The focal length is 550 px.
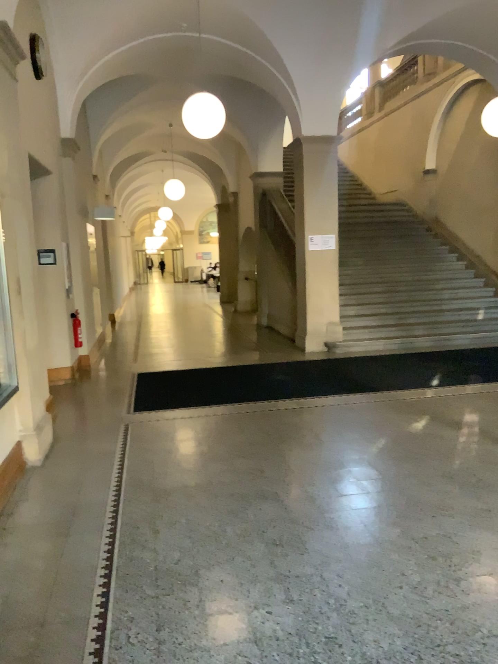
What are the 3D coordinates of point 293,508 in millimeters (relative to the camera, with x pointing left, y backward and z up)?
(-279, -3420, -1134)

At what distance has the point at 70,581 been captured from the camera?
2.73 metres

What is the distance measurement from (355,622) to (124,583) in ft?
3.63

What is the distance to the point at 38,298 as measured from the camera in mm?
4746

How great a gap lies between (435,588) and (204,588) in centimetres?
108

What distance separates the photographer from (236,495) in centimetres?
364

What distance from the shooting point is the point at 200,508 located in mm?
3461

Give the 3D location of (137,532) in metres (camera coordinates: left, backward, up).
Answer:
(0.63, -3.19, -1.19)

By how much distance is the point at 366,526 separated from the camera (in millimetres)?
3158

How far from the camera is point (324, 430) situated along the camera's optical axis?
4.94 meters

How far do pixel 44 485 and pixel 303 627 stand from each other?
229cm

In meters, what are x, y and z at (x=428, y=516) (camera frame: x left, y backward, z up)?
(-1.06, -3.26, -1.13)

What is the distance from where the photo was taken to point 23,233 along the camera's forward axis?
425 cm

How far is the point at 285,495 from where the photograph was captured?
3.61 meters

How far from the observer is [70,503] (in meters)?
3.58

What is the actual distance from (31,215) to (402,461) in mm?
3486

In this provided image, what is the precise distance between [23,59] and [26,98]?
0.30 m
